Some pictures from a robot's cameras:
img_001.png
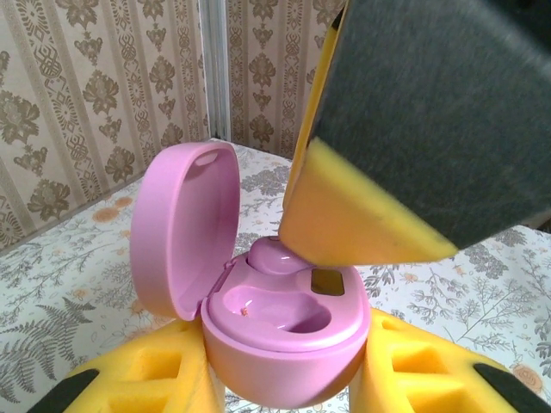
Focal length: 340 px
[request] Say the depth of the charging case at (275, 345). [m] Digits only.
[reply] 0.062
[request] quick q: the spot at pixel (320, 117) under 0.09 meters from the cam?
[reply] Yes
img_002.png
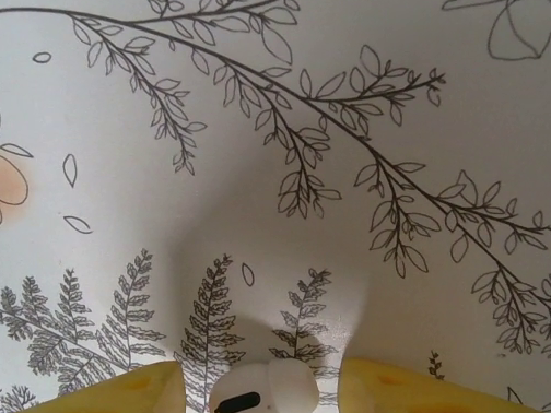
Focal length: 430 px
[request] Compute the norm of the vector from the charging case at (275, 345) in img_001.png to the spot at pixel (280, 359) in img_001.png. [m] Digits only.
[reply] 0.003
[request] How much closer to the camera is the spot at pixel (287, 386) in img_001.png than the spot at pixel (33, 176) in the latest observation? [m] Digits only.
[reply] 0.025
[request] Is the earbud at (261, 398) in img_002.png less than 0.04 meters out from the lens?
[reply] No
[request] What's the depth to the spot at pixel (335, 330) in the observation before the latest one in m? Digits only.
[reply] 0.067
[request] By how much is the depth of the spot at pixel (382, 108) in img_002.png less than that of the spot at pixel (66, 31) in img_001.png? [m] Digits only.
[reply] 0.415
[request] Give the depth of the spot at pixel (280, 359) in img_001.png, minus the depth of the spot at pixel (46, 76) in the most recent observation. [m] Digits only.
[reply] -0.021
